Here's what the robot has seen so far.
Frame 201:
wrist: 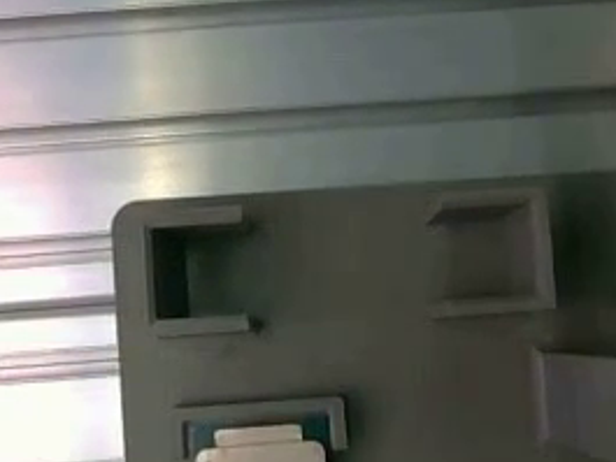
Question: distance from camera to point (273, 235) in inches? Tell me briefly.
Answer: Measured from the camera, point (273, 235) is 12.5 inches away.

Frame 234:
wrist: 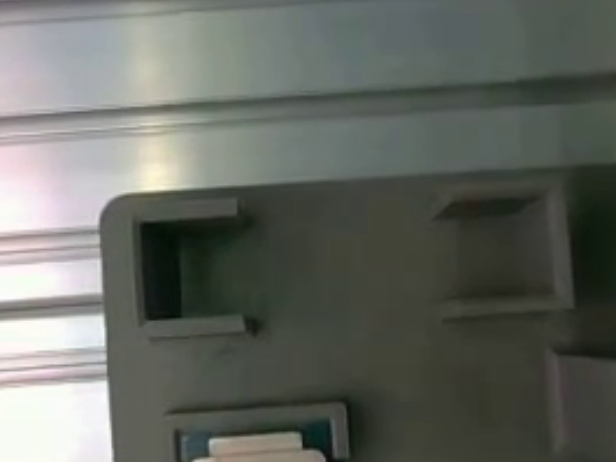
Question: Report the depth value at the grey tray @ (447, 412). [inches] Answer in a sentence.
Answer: The camera is separated from the grey tray @ (447, 412) by 11.5 inches.

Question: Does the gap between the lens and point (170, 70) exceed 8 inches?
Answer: yes

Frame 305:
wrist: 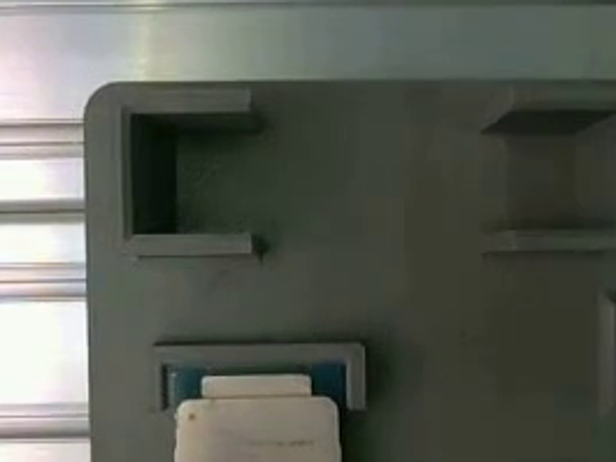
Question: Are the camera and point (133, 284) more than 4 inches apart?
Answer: yes

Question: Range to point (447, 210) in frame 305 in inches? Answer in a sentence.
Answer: Judging by eye, point (447, 210) in frame 305 is 9.9 inches from the camera.

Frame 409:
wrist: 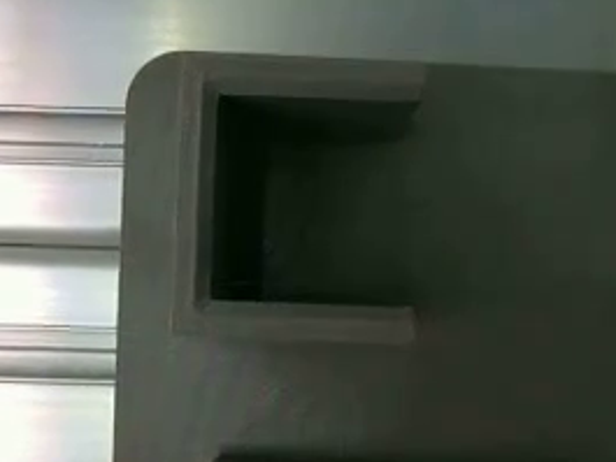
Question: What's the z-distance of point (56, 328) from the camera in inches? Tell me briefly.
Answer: The distance from the camera to point (56, 328) is 6.6 inches.

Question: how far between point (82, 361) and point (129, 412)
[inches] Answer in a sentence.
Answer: The real-world distance between point (82, 361) and point (129, 412) is approximately 0.6 inches.

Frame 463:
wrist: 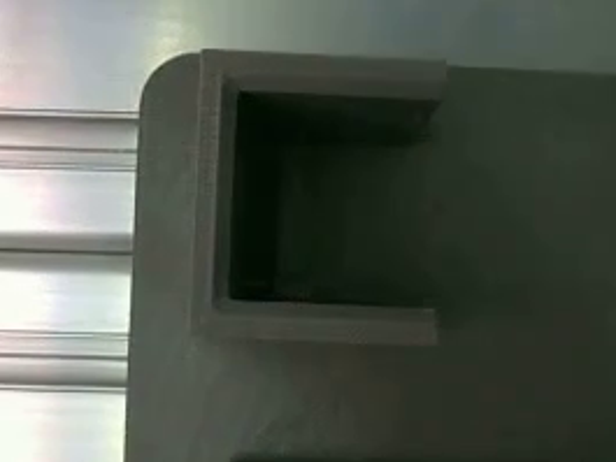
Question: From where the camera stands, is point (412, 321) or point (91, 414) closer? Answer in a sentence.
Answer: Of point (412, 321) and point (91, 414), the lower depth value goes to point (412, 321).

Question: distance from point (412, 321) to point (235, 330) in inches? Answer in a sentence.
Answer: Taking depth into account, point (412, 321) and point (235, 330) are 0.9 inches apart.

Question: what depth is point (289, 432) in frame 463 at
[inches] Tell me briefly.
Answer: Point (289, 432) in frame 463 sits 6.2 inches from the camera.

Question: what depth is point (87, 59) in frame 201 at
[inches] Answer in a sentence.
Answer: In camera coordinates, point (87, 59) in frame 201 has a depth of 12.9 inches.

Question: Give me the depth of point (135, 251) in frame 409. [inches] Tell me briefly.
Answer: The camera depth at point (135, 251) in frame 409 is 6.4 inches.

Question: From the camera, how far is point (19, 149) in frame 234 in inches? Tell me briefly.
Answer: The camera depth at point (19, 149) in frame 234 is 12.1 inches.

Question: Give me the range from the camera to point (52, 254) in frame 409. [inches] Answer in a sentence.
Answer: The range from the camera to point (52, 254) in frame 409 is 6.6 inches.

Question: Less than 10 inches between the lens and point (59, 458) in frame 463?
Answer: yes

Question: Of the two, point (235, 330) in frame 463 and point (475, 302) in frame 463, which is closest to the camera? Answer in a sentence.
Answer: Of point (235, 330) in frame 463 and point (475, 302) in frame 463, the one in front from the camera's view is point (235, 330) in frame 463.

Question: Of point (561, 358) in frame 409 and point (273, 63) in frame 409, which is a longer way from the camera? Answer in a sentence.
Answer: Of point (561, 358) in frame 409 and point (273, 63) in frame 409, the more distant from the viewpoint is point (561, 358) in frame 409.

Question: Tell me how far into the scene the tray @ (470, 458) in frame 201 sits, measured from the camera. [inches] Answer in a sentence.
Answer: The camera sees the tray @ (470, 458) in frame 201 at a depth of 12.2 inches.

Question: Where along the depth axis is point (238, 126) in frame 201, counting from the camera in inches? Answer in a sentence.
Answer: Judging by eye, point (238, 126) in frame 201 is 12.9 inches from the camera.

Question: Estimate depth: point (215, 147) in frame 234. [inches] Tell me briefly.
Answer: Point (215, 147) in frame 234 is at a depth of 12.1 inches.

